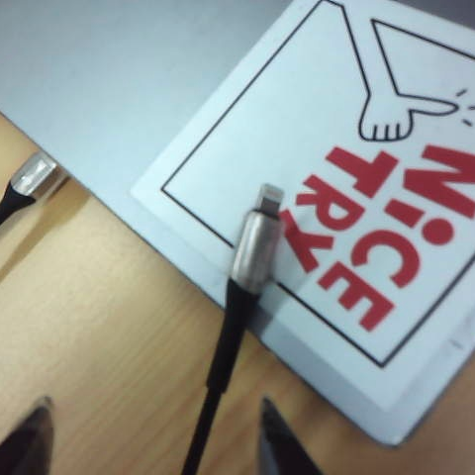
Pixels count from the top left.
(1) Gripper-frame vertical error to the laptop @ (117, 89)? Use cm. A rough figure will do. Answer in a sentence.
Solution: For the arm to point straight at the laptop @ (117, 89), its up/down shift in the tool frame is 5 centimetres up.
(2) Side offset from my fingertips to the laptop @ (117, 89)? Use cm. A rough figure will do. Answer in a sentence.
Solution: The lateral shift required before the jaws line up with the laptop @ (117, 89) is 2 centimetres left.
